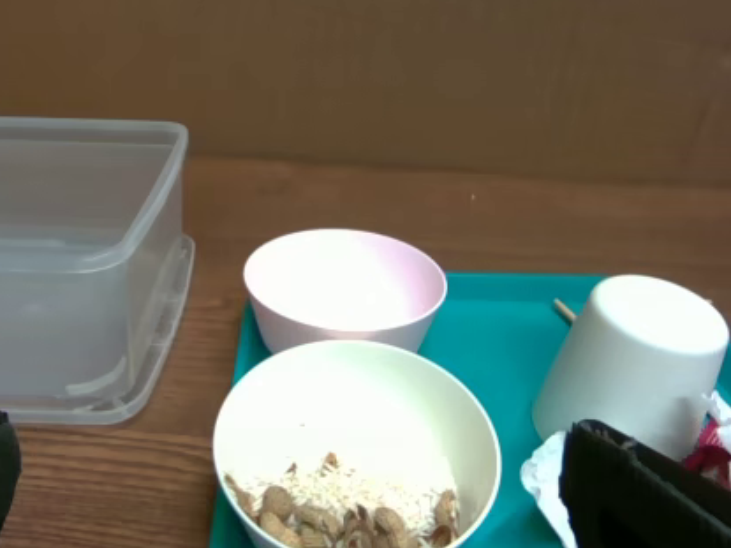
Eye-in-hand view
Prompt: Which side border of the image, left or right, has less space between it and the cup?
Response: Right.

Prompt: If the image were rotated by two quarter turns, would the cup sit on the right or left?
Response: Left.

